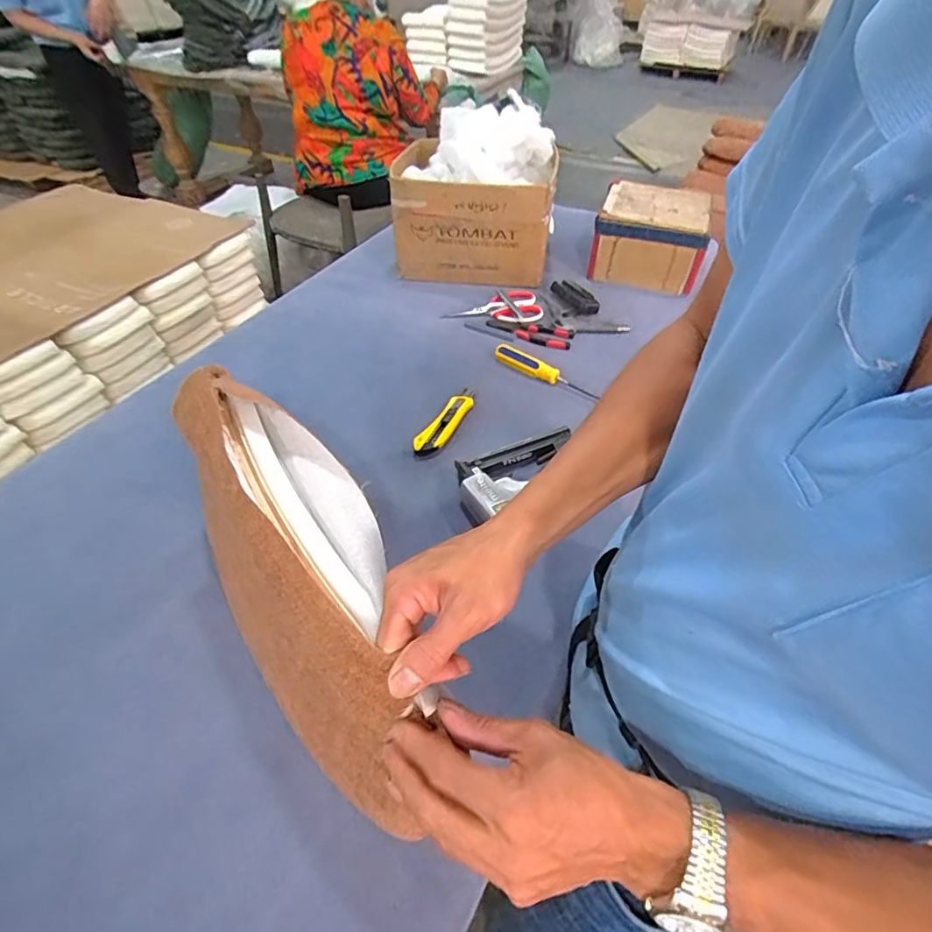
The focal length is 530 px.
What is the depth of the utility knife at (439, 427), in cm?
77.6
